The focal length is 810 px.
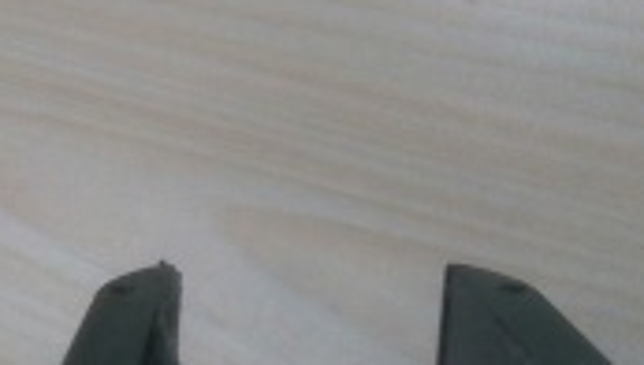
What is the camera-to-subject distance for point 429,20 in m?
0.182

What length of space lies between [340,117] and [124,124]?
0.047 m

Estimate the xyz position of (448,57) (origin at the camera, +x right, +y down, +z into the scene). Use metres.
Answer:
(0.026, -0.026, 0.177)

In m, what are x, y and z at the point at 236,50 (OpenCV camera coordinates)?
(-0.020, -0.029, 0.185)

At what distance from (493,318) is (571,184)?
0.078m

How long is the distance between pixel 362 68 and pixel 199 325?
0.066 meters

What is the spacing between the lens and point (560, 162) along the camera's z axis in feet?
0.527

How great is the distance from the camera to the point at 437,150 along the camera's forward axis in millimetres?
165

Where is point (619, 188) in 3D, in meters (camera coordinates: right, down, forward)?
(0.054, 0.002, 0.157)

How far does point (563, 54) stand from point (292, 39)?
5.7 centimetres

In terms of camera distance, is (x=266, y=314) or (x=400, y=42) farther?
(x=400, y=42)

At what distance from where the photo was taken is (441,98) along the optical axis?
171 millimetres

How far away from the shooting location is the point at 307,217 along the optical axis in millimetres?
160

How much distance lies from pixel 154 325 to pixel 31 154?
100 mm

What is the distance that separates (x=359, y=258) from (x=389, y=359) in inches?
0.81

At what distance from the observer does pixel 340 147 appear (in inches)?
6.62

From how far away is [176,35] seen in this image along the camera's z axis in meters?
0.189

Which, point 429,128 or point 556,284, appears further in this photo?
point 429,128

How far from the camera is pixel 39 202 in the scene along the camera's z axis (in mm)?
169

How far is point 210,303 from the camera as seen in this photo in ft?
0.500
